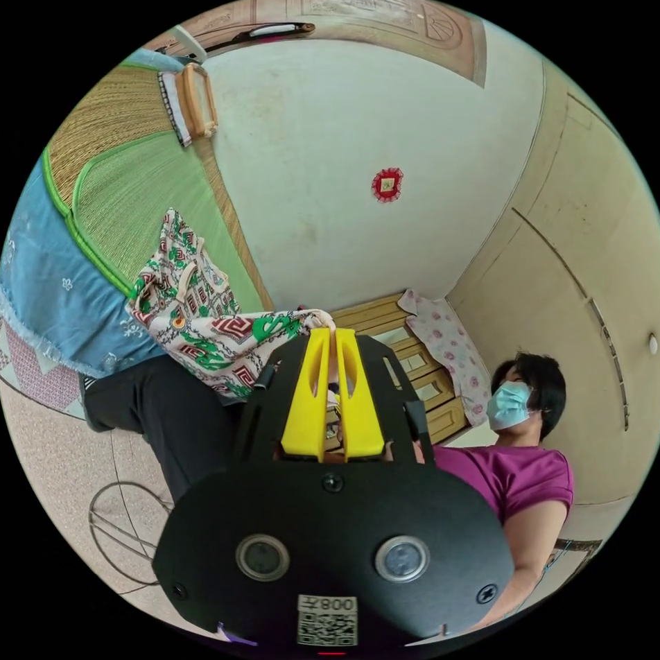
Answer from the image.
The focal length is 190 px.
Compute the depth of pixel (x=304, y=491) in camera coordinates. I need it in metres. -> about 0.044 metres
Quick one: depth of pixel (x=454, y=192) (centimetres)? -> about 161.8 centimetres
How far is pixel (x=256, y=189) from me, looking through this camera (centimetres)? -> about 124.9 centimetres
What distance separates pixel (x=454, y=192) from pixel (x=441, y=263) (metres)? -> about 1.257 metres
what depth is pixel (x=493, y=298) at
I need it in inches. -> about 101.4 inches
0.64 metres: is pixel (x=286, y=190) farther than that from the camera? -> yes
